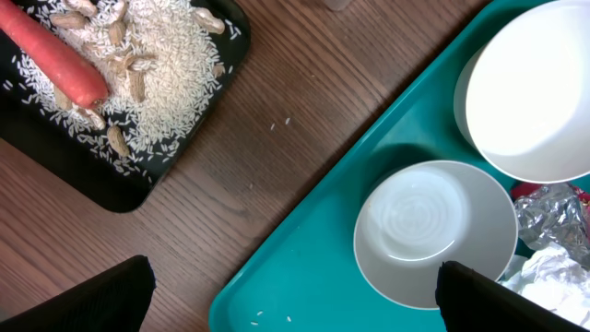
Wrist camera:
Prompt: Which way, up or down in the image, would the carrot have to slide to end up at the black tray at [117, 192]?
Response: down

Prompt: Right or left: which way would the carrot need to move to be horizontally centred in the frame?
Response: right

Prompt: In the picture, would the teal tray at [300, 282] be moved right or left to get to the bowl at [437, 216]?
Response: right

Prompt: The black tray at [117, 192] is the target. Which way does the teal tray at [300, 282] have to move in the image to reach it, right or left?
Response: left

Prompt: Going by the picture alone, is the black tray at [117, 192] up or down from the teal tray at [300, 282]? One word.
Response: up

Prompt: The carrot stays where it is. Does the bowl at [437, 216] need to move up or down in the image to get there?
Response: up

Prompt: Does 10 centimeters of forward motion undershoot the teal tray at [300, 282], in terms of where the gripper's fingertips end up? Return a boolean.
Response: True

